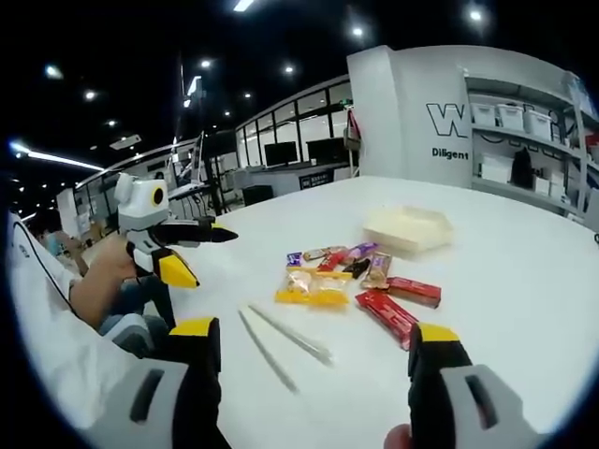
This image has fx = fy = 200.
What's the 3D distance the spot at pixel 467,178 to the spot at pixel 390,393? No need to be exact.
=> 271 centimeters
What distance is the spot at pixel 268,287 from the camera at? No need to be exact.
=> 28 centimeters
From this vantage point, how far off is the spot at pixel 359,268? No need to be exact.
=> 28 centimeters
Work out how far the spot at pixel 268,287 is from the spot at pixel 390,94. No need to be exact.
=> 277 centimeters
For the spot at pixel 368,80 and the spot at pixel 391,184, whose distance to the camera is larger?
=> the spot at pixel 368,80
Of the spot at pixel 390,94 and the spot at pixel 390,393, which one is farther from the camera?
=> the spot at pixel 390,94
What depth would a depth sensor at the camera report for the spot at pixel 467,178? No need to be exact.
=> 183 centimeters
Estimate how far the spot at pixel 359,268 lies from the spot at pixel 368,80 in the physical scene. No need to be exact.
=> 290 centimeters
